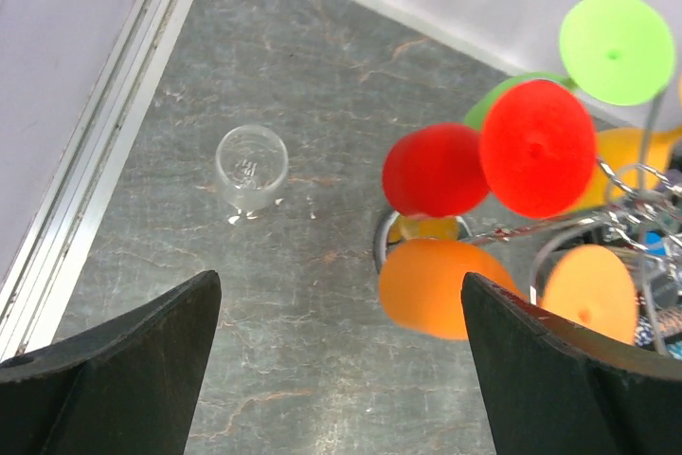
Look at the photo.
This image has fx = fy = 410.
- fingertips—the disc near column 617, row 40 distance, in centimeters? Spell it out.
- Twenty-five centimetres.
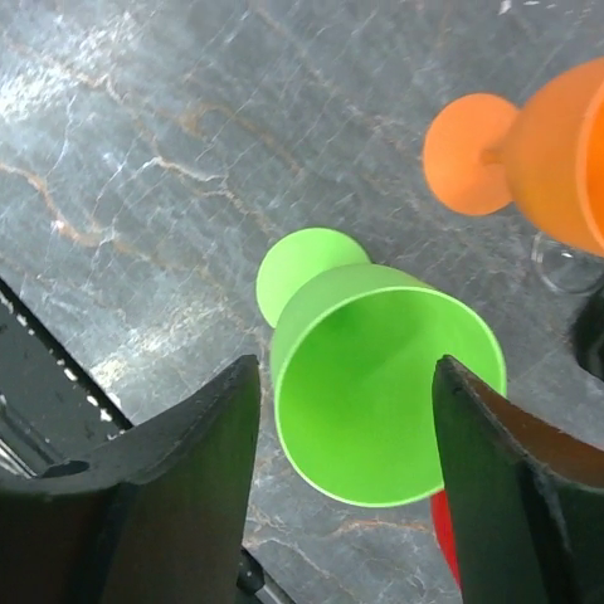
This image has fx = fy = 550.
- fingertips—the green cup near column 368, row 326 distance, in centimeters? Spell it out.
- Thirteen centimetres.
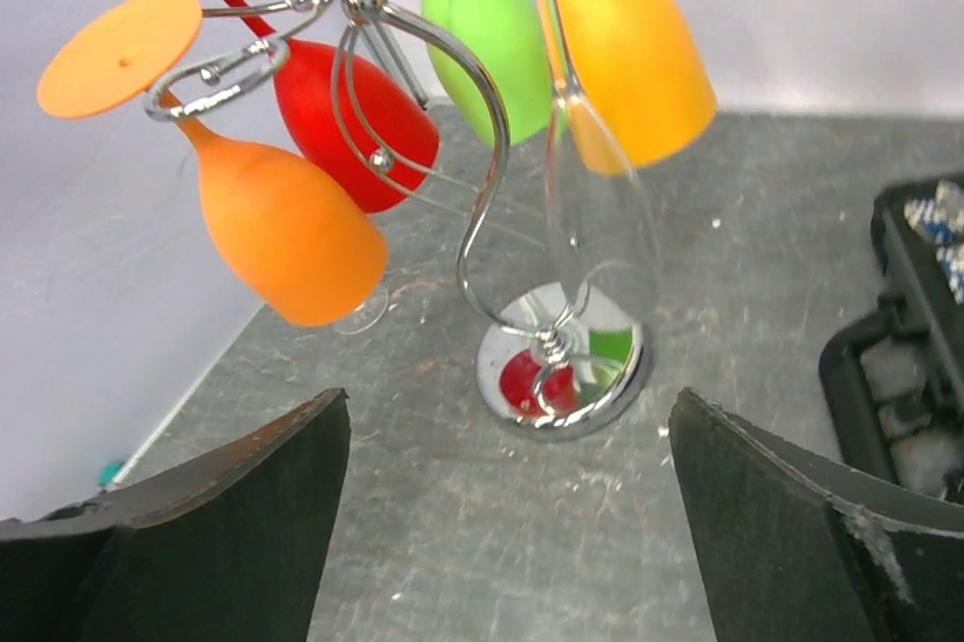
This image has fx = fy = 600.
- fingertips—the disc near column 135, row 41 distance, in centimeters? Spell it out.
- Twenty-three centimetres.
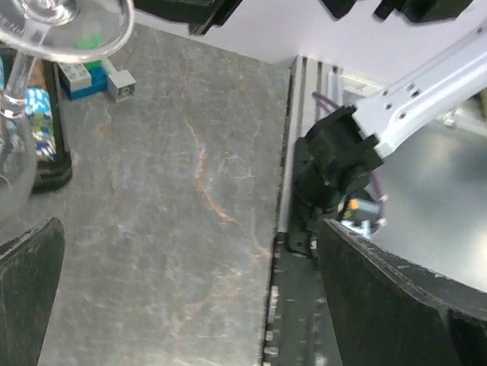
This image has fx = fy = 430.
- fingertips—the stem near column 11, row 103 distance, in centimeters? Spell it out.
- Thirteen centimetres.
